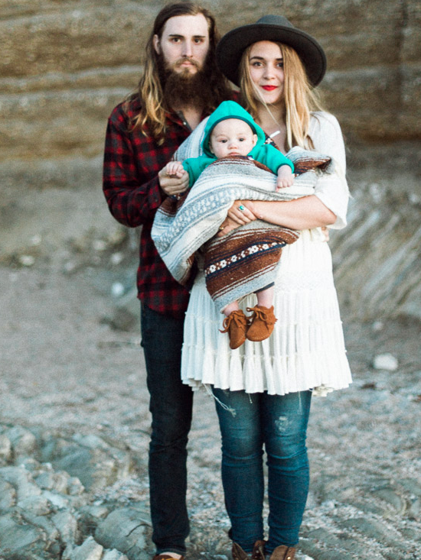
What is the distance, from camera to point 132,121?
2.54 meters

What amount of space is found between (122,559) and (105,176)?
1391 mm

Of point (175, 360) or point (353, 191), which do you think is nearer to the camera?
point (175, 360)

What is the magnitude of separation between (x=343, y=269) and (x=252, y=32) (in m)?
3.75

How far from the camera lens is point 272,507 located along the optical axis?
2.36 meters

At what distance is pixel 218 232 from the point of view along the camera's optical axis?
7.05ft

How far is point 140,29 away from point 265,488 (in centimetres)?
480

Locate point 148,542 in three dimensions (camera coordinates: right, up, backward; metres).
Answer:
(-0.24, -1.01, -2.74)

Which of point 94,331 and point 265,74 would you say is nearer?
point 265,74

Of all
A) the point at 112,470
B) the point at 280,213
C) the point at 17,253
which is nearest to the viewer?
the point at 280,213

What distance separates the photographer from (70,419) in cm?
430

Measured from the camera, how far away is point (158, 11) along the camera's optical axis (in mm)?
6577

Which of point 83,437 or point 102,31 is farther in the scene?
point 102,31

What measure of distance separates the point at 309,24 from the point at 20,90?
2983 millimetres

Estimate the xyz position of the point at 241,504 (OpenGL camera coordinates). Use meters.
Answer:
(0.10, -0.74, -2.33)

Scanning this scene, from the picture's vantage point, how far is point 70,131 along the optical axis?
715 centimetres

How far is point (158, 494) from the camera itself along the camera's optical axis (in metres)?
2.53

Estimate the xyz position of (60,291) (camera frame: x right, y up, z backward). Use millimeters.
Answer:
(-1406, -106, -6700)

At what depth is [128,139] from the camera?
2542 millimetres

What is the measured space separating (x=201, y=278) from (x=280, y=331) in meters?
0.31

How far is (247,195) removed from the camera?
6.83 feet

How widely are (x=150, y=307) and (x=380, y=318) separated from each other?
350 cm

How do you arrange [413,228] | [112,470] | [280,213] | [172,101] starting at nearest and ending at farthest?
1. [280,213]
2. [172,101]
3. [112,470]
4. [413,228]
